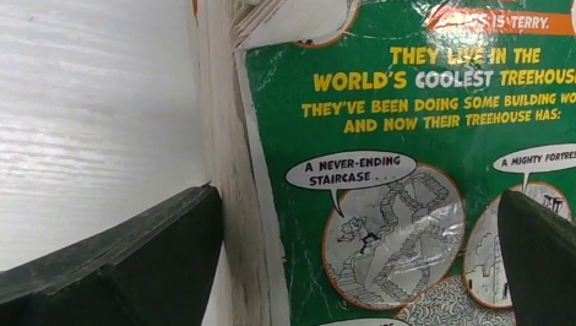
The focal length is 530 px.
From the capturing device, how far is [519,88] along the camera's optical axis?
0.146 meters

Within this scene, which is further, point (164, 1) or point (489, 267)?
point (164, 1)

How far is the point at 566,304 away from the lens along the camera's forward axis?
0.088 metres

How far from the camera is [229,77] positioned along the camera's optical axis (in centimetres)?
13.1

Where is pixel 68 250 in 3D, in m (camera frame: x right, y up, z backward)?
(-0.039, -0.016, -0.105)

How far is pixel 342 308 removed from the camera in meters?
0.151

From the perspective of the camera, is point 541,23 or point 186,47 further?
point 186,47

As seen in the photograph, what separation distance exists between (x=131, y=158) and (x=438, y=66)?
0.400 feet

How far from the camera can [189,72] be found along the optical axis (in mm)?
202

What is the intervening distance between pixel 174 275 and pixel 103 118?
0.325ft

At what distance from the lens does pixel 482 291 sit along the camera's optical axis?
16.2 cm

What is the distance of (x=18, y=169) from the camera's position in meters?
0.203

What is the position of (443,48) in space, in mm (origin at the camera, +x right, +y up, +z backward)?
(42, 31, -138)

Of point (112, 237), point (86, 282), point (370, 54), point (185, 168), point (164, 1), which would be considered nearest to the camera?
point (86, 282)

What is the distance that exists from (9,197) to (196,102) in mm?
73

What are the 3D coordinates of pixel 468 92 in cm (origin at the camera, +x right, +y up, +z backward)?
(5.1, 2.0, -14.3)

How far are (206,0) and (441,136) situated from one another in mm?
72

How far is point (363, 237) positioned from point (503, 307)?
2.36 inches

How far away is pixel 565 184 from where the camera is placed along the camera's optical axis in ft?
0.528

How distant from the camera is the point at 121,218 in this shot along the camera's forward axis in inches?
8.47

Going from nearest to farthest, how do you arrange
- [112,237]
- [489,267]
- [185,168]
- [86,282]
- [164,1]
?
[86,282] → [112,237] → [489,267] → [164,1] → [185,168]

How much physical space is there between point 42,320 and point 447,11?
0.370ft
